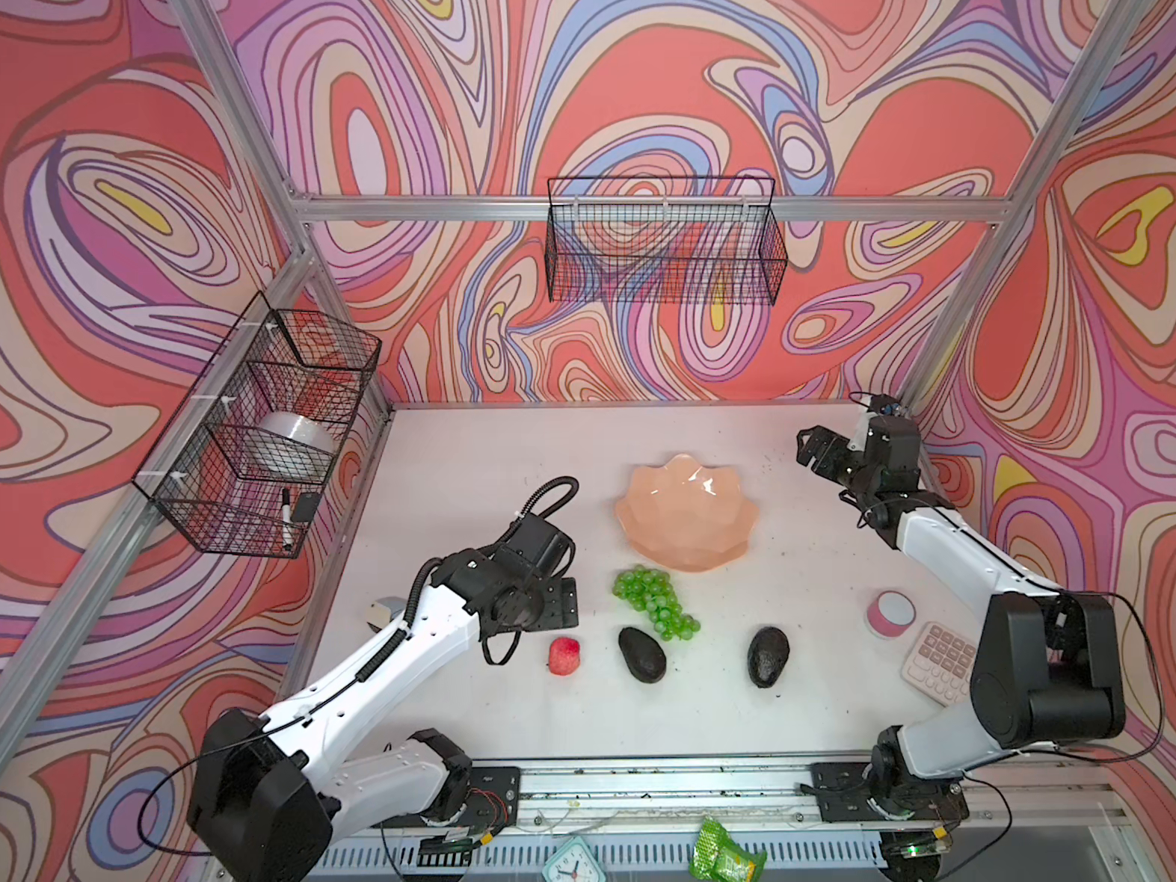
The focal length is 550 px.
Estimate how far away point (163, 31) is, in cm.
68.9
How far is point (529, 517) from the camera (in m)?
0.633
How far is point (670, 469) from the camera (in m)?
1.064
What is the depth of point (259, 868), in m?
0.386
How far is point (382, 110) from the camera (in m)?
0.823
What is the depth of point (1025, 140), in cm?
86.1
